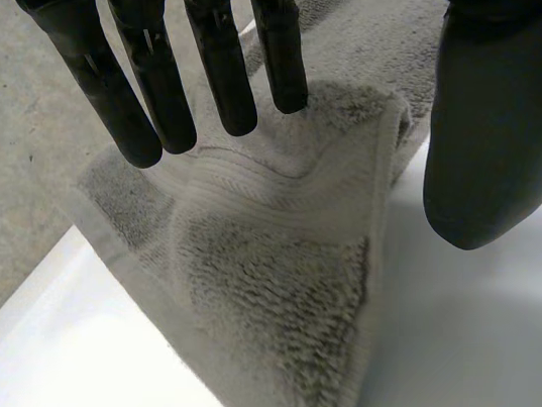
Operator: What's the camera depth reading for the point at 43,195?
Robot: Approx. 54.6 centimetres.
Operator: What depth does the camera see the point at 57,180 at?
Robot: Approx. 55.3 centimetres.
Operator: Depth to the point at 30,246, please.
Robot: Approx. 54.2 centimetres.
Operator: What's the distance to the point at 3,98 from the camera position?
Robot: Approx. 51.0 centimetres.
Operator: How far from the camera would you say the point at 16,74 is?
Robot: Approx. 51.6 centimetres.
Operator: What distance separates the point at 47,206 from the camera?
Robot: Approx. 55.0 centimetres.
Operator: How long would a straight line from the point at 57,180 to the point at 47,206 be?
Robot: Approx. 3.9 centimetres.
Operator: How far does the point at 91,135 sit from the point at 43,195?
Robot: Approx. 10.6 centimetres.
